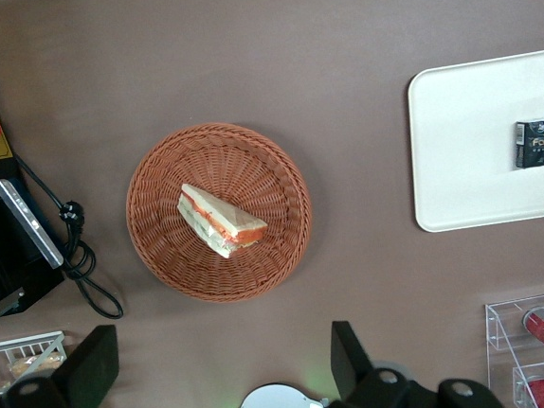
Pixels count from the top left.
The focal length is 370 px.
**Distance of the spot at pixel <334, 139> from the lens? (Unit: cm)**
59.9

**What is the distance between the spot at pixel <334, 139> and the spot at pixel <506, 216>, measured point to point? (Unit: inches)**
12.8

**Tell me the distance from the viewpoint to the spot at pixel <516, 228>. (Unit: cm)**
62.8

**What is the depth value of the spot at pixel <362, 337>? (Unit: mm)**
688

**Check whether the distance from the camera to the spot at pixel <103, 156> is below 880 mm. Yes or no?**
Yes.

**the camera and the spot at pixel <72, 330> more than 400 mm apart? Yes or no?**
Yes.

